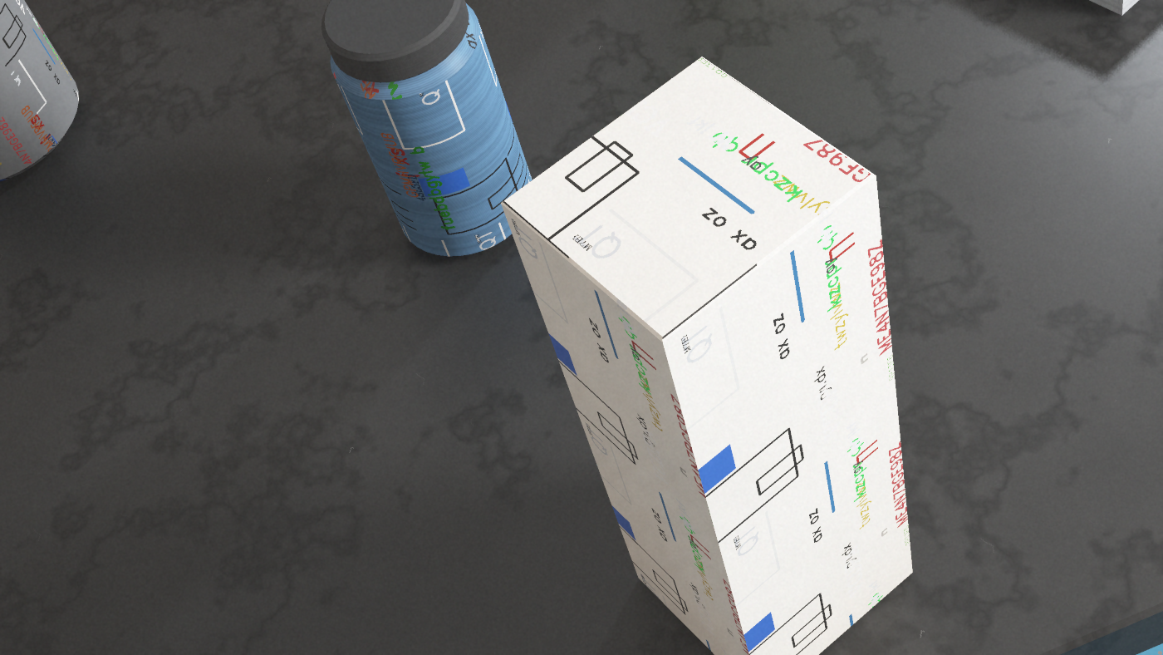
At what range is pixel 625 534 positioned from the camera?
1.827ft

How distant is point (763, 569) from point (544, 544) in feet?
0.437

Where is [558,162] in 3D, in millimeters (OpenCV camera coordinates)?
(-6, -44, 428)

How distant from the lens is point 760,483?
1.498 ft

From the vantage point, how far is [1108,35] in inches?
27.54

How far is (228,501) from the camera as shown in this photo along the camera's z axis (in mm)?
645

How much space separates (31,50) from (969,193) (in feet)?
1.445

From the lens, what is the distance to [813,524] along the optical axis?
493mm

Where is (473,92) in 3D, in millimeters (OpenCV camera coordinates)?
(-43, -92, 633)

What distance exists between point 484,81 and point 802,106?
0.155 metres

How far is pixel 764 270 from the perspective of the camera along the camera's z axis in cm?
39.6

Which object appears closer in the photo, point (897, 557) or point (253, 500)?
point (897, 557)

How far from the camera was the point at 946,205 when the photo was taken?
2.168ft

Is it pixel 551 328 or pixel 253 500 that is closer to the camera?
pixel 551 328

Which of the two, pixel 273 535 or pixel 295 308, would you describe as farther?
pixel 295 308

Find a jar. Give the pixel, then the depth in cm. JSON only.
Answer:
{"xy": [429, 117], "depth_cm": 62.7}

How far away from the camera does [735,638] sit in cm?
51.8

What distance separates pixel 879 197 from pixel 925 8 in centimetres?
11.5
